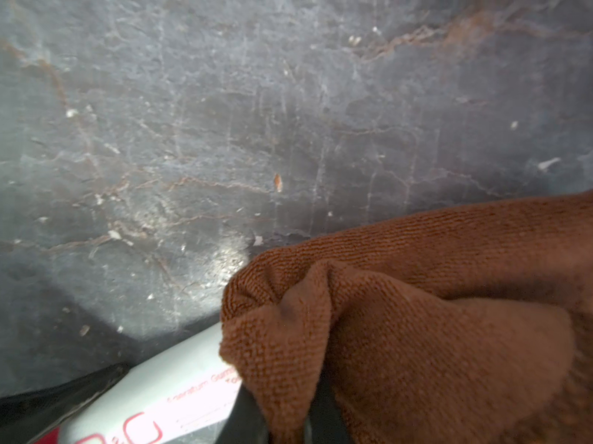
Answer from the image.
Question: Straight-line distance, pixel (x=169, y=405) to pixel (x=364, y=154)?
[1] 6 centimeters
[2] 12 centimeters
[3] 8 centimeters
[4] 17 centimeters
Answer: 2

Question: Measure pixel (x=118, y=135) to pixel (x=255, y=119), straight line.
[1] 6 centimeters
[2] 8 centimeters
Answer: 1

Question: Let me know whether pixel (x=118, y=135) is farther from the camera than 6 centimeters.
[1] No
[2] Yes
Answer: 2

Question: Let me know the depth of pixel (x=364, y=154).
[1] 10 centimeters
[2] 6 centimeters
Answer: 1

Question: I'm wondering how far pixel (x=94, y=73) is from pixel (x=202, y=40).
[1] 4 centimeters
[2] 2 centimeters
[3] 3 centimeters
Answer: 1

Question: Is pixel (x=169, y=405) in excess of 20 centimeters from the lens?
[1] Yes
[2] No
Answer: 2

